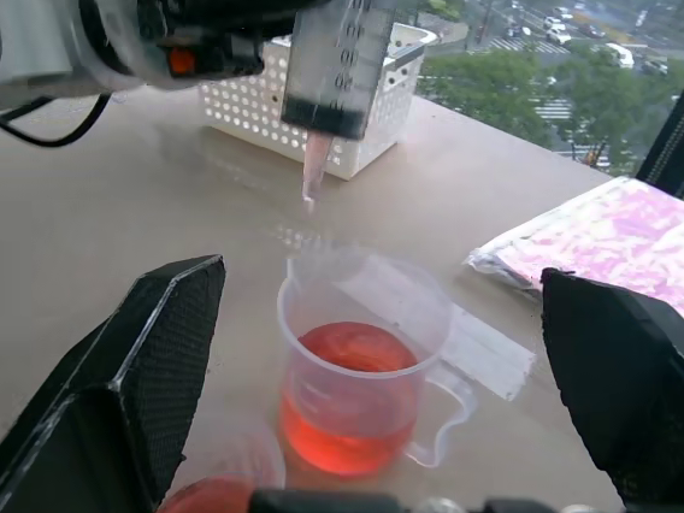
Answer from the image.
Which is at a greater distance from the camera, the spot at pixel (361, 112) or the spot at pixel (201, 115)?
=> I think the spot at pixel (201, 115).
Given the spot at pixel (99, 370) and the spot at pixel (223, 27), return the one farther from the camera.
=> The spot at pixel (223, 27) is the more distant one.
Compute the depth of the spot at pixel (553, 299) in camera coordinates. Give it in cm.
=> About 9.6 cm.
Need depth of the spot at pixel (248, 96) from the camera. Give it in cm.
=> The depth is 51.8 cm.
how far apart the spot at pixel (223, 27) and the spot at pixel (248, 96)
Give it in cm.
=> Somewhere around 34.7 cm.
Can you tell how far the spot at pixel (177, 313) is from the camera? Give it in cm.
=> Estimated at 7.6 cm.
How long would a straight line from the spot at pixel (99, 370) to the spot at pixel (553, 299) be? Give it in cm.
=> That's roughly 8.3 cm.
